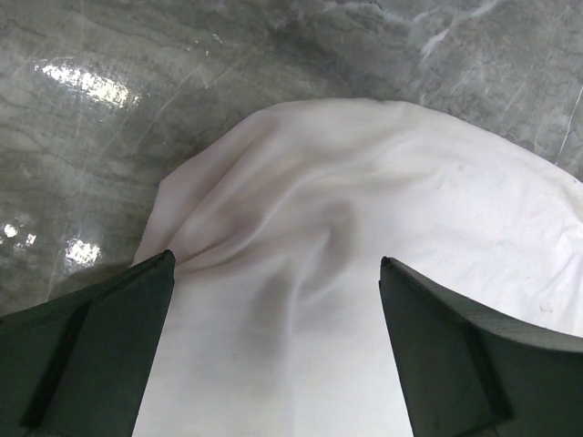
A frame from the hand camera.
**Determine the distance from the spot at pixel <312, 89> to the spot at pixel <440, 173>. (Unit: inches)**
3.9 inches

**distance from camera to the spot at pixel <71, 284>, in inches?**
6.5 inches

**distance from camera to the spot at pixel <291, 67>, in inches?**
6.9 inches

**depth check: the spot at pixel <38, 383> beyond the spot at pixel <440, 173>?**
No

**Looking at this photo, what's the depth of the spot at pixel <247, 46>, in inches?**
6.5 inches

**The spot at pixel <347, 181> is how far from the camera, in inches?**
7.9 inches

